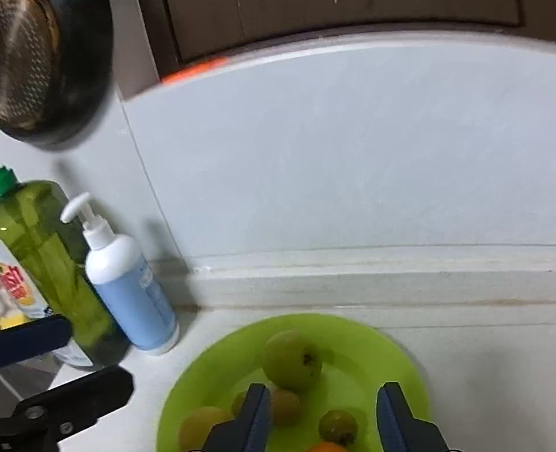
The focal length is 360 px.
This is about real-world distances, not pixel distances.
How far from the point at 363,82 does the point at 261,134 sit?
0.310ft

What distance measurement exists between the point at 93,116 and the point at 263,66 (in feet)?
0.60

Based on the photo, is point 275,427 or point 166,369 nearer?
point 275,427

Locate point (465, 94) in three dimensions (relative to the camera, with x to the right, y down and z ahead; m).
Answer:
(0.137, -0.108, 0.233)

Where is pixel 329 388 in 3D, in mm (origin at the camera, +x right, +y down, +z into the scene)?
(41, 133, 268)

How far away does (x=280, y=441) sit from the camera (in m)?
0.23

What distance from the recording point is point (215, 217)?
354 millimetres

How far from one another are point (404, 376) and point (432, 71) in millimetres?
237

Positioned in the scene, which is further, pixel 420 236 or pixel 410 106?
pixel 420 236

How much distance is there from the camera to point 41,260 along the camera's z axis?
0.29 meters

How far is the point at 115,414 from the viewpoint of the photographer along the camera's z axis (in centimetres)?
29.7

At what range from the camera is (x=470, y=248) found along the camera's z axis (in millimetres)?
298

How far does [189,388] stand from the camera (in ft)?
0.94

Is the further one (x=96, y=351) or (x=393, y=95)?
(x=96, y=351)

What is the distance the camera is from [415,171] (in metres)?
0.28

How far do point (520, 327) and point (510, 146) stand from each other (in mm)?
171

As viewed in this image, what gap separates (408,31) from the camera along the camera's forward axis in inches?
10.30
